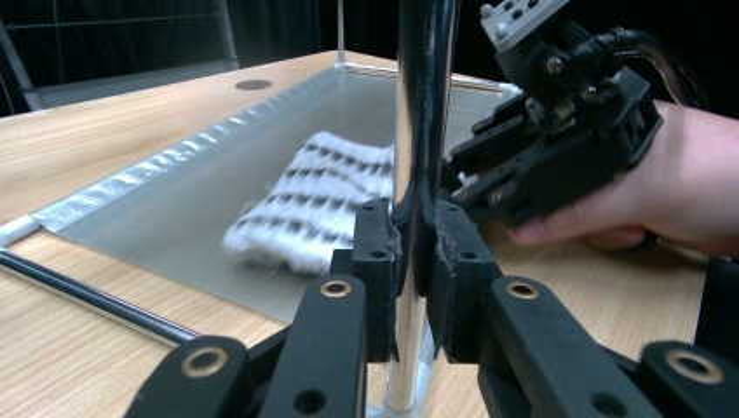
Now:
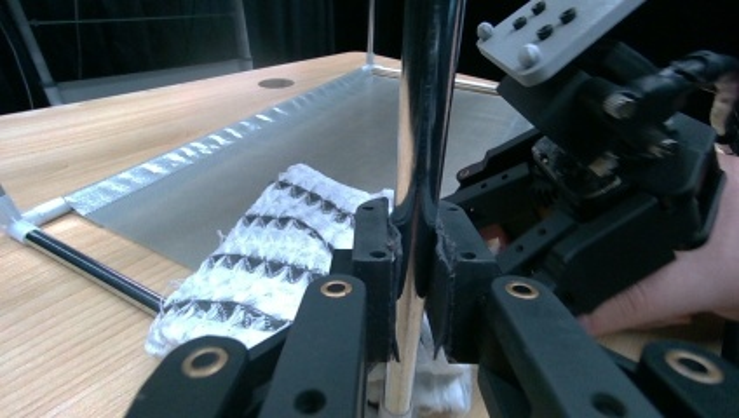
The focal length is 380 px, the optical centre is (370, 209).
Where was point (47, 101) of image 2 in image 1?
[28, 107]
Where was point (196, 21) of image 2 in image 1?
[179, 22]
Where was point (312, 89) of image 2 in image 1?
[285, 89]
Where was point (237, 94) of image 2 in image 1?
[213, 97]
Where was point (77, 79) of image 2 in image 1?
[59, 83]
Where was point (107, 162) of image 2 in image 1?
[72, 172]
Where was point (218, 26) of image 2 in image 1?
[203, 27]
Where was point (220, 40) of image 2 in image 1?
[205, 41]
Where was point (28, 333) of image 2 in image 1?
out of view
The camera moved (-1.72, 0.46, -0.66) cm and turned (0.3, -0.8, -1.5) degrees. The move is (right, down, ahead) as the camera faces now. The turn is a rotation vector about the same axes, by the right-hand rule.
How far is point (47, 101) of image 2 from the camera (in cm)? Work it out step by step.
In image 1: (28, 107)
Lens distortion: small
Corrected for the turn = (28, 107) rotated by (-0.3, 0.8, 1.5) degrees = (41, 102)
Disparity in x = 41 - 47 = -6 px, too small to triangulate
Depth by eye ≈ 131.4 cm
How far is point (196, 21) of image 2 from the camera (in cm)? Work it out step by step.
In image 1: (179, 22)
Lens distortion: small
Corrected for the turn = (179, 22) rotated by (-0.3, 0.8, 1.5) degrees = (191, 21)
Disparity in x = 191 - 196 = -5 px, too small to triangulate
Depth by eye ≈ 165.5 cm
